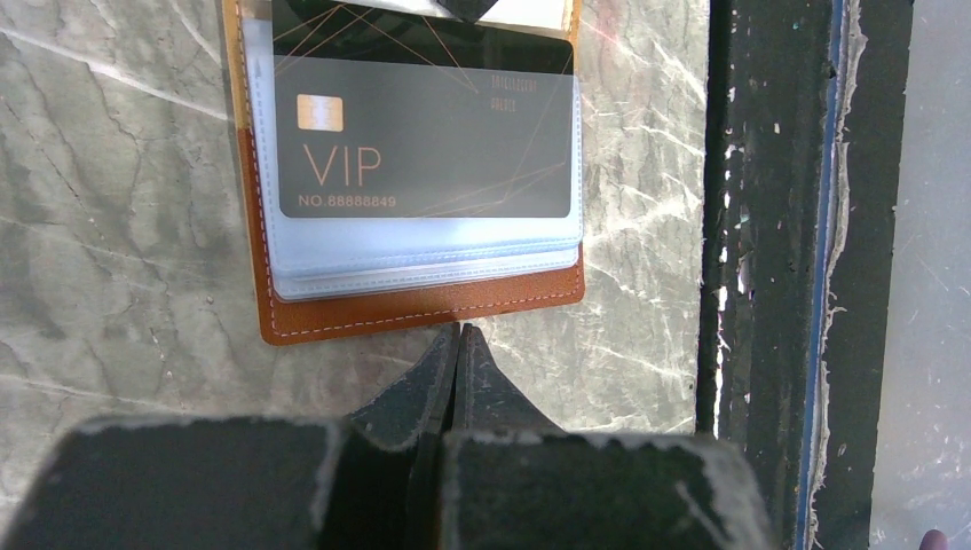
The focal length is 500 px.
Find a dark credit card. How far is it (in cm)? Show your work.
Pixel: (426, 100)
Edges: (276, 108), (571, 108)
Size in the image = 571 - 276 = 295 px
True size ≈ 8.5 cm
Depth = focal length × true size / size in the image = 500 × 8.5 / 295 = 14.4 cm
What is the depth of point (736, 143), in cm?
20.0
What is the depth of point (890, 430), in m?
0.266
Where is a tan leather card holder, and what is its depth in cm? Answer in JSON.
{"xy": [334, 317], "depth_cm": 13.7}
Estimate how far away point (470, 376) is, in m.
0.101
